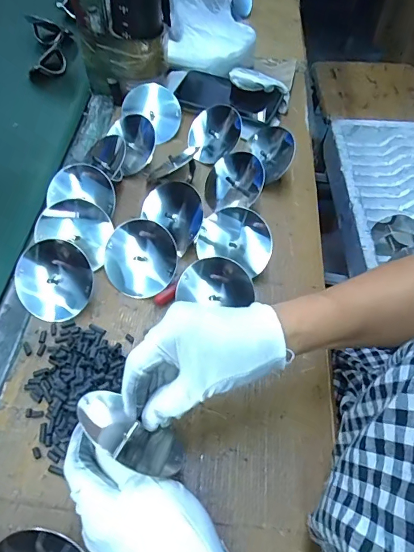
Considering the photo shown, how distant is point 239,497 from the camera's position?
13.60 inches

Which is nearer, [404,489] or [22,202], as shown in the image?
[404,489]

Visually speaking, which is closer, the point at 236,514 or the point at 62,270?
the point at 236,514

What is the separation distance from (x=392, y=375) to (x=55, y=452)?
281 millimetres

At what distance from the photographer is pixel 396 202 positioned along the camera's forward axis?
2.750 feet

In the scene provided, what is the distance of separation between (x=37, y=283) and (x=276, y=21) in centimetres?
73.4

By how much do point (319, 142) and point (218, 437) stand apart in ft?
2.910

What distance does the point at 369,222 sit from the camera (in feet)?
2.609

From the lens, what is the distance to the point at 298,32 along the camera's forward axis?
0.811 m

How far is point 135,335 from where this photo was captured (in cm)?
42.7

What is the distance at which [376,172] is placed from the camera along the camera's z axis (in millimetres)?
898

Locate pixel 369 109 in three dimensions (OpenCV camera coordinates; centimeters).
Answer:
(40.5, -41.5, 102.2)

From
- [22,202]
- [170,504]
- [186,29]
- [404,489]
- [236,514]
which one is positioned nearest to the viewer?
[404,489]

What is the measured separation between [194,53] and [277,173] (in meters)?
0.265

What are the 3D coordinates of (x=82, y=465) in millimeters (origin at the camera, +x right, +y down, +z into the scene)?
(-83, 127, 274)

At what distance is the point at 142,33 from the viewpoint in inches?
22.46

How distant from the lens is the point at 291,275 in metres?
0.481

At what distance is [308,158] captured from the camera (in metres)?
0.603

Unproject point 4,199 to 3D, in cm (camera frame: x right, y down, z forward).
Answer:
(-26.6, -10.0, 53.7)

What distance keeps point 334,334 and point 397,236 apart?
1.779ft

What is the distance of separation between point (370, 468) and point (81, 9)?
2.087 feet

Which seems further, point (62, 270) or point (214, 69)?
point (214, 69)

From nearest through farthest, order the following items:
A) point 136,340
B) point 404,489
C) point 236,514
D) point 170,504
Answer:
point 404,489 → point 170,504 → point 236,514 → point 136,340
